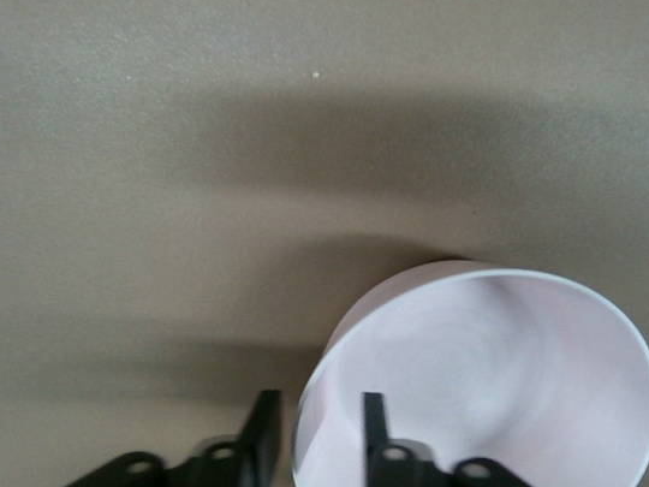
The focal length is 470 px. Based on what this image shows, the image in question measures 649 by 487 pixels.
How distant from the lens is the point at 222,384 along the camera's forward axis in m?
0.184

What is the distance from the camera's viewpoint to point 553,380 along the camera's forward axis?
175mm

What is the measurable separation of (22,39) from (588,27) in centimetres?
18.2

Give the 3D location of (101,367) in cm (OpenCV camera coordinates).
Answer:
(-8.5, 4.8, 18.0)

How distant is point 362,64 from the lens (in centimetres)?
15.5

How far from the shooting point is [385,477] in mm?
105

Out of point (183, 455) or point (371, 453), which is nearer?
point (371, 453)

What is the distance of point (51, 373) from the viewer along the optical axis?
7.10 inches

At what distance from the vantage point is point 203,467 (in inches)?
4.41

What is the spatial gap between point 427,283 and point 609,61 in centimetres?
10.2

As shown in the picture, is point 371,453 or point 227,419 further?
point 227,419

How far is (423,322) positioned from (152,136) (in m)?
0.117

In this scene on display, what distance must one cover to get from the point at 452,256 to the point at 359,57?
78mm

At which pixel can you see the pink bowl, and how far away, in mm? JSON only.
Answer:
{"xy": [490, 401], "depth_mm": 185}

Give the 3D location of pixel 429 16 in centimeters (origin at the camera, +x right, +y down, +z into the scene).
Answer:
(3.4, -7.4, 15.2)

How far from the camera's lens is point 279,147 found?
0.530 feet

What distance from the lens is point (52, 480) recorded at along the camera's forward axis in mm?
193

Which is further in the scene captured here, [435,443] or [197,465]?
[435,443]
